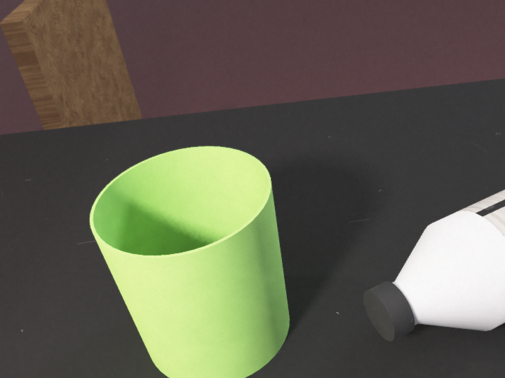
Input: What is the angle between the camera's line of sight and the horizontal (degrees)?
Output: 35
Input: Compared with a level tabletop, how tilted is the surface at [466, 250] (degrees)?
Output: 35
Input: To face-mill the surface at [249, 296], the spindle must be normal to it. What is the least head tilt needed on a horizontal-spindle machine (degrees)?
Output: 2
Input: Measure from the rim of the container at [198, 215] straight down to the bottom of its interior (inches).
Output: 3.9
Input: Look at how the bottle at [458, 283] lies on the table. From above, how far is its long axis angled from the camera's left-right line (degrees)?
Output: 25
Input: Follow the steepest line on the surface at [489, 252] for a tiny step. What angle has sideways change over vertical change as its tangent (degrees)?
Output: 60
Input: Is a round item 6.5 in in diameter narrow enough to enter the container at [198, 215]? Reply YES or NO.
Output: NO
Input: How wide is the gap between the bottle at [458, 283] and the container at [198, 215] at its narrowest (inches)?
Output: 1.9
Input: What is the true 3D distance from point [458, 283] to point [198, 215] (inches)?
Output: 6.6
